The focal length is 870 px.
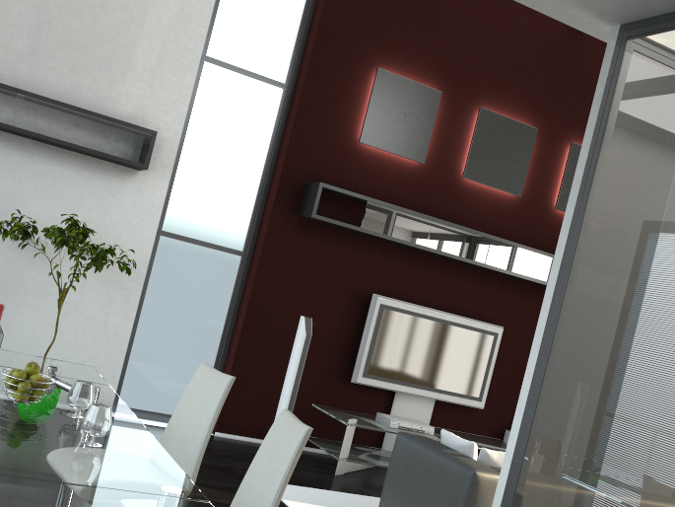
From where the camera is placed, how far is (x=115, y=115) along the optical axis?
6.88 metres

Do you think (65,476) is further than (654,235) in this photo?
No

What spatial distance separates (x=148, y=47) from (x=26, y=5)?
93 centimetres

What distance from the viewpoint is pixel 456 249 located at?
7.87 m

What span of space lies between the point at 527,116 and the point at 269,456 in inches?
243

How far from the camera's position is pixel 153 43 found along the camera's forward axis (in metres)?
6.96

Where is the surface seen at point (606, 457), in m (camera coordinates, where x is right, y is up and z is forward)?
(0.91, -0.69, 2.93)

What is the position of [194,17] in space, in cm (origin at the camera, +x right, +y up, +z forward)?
(-114, 189, 708)

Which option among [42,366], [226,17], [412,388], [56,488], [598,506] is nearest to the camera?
[56,488]

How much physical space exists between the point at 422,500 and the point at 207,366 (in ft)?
6.07

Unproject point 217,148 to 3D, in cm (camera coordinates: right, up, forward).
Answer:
(-102, 89, 744)

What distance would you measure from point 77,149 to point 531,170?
14.1 feet

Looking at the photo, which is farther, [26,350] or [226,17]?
[226,17]

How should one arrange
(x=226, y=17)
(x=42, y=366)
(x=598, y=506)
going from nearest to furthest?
(x=598, y=506) < (x=42, y=366) < (x=226, y=17)

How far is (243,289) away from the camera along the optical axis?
7.59 metres

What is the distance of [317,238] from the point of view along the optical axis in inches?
301

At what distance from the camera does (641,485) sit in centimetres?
277

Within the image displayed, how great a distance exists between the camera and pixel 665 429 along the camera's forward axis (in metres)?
2.74

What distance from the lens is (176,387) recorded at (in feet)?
24.3

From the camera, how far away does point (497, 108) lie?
27.2ft

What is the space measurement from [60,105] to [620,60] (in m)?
4.35

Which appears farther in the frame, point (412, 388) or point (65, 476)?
point (412, 388)

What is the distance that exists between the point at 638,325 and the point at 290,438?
1.24m
